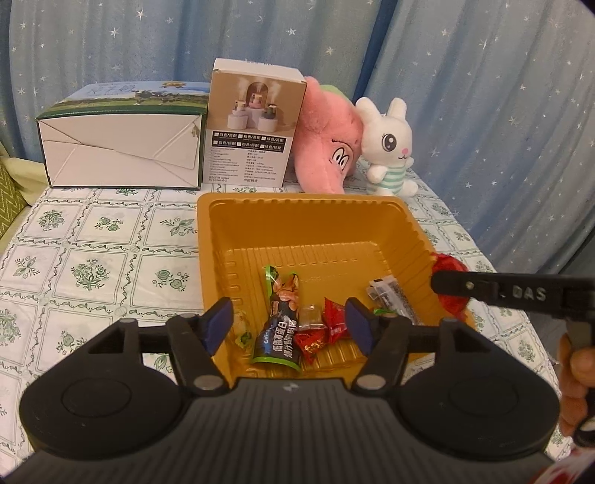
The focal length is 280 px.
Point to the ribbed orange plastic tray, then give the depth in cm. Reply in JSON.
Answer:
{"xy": [298, 223], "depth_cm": 33.5}

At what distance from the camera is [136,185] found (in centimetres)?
37.1

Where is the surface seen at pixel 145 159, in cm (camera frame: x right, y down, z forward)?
(-20.9, -10.9, 35.1)

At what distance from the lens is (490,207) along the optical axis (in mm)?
802

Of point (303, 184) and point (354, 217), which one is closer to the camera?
point (354, 217)

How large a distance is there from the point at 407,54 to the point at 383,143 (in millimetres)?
290

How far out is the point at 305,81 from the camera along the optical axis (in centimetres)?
34.8

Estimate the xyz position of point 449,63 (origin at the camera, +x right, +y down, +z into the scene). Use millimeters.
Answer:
(406, -439, 523)

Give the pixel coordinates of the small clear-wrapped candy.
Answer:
[309,315]

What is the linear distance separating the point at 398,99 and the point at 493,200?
24.13 inches

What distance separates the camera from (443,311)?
281mm

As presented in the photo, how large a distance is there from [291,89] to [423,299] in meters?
0.327

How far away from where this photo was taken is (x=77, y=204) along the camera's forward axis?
1.049 feet

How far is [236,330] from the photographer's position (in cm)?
23.5

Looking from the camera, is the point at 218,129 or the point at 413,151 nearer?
the point at 218,129

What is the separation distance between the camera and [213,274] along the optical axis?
8.86 inches

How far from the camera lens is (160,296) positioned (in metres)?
0.264

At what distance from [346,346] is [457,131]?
70.4cm

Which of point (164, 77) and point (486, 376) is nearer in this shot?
point (486, 376)
